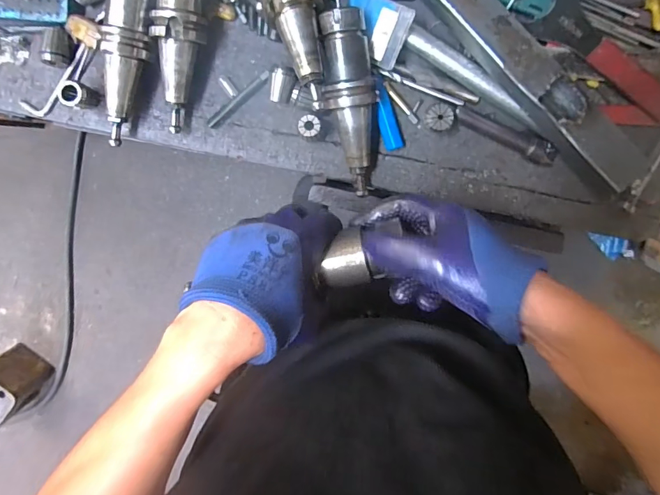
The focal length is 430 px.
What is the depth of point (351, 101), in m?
0.439
